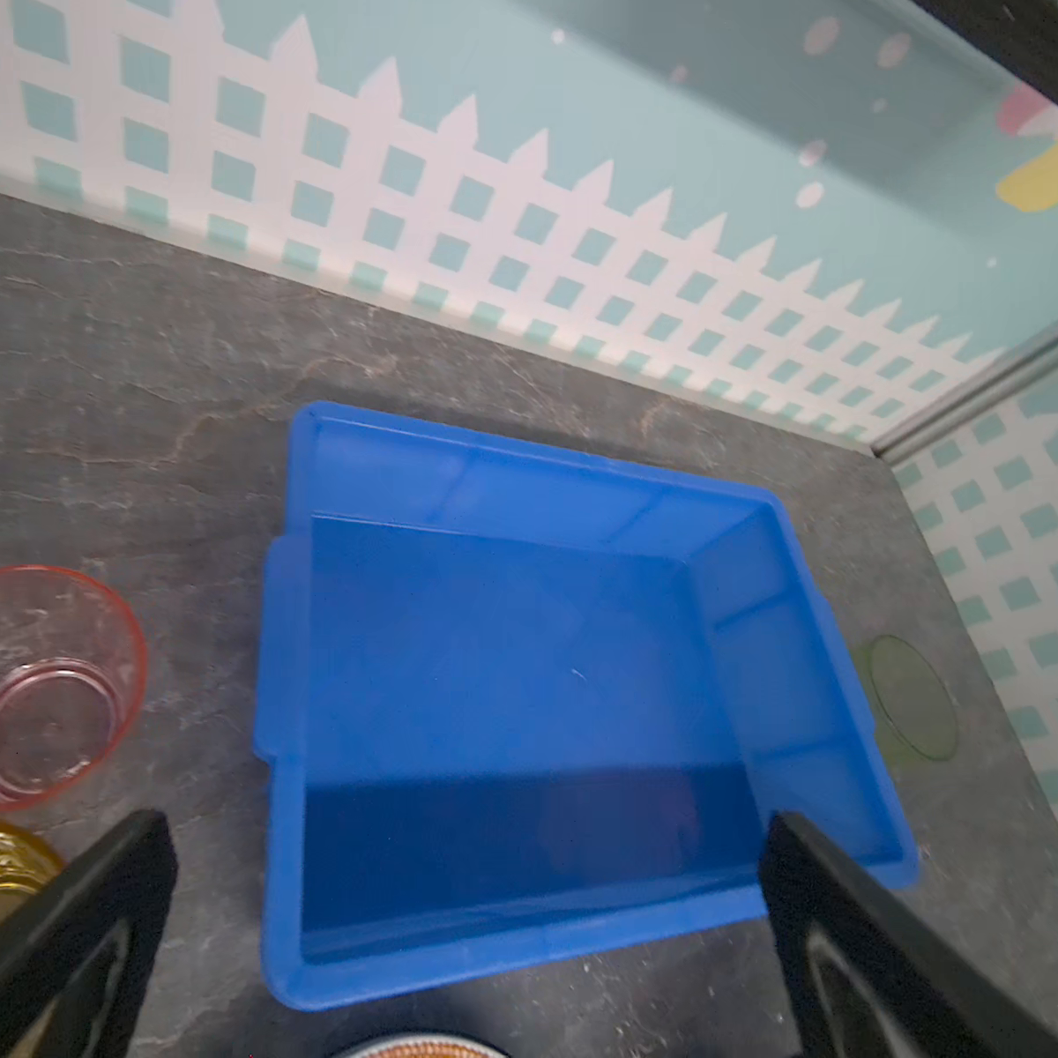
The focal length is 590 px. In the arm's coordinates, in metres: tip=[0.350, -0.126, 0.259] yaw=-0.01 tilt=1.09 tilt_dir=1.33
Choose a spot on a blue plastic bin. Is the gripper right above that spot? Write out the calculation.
Blue plastic bin: at (559, 685)
Going straight down, the gripper lands at: (285, 895)
Error right in the image ≈ 0.182 m
Error up in the image ≈ 0.119 m
Image right, in the arm's axes = (cos(yaw), sin(yaw)) = (cos(-0.01), sin(-0.01)) = (1.000, -0.010)
Image up, in the arm's axes = (-sin(yaw), cos(yaw)) = (0.010, 1.000)
Move = error right × image right + error up × image up = 0.182 × (1.000, -0.010) + 0.119 × (0.010, 1.000) = (0.183, 0.117) m
Target = tip + move = (0.350, -0.126) + (0.183, 0.117) = (0.533, -0.009) m
Distance to move = √(0.183² + 0.117²) = 0.217 m
Lined up (within 0.02 m)? 0.217 ≥ 0.02, so no
